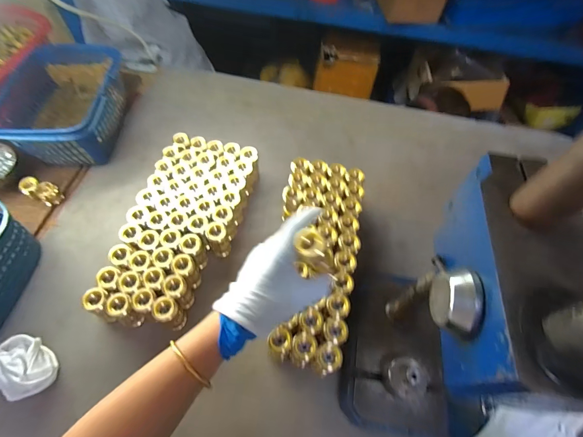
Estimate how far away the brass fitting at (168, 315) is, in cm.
44.7
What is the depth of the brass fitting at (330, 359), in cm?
39.1
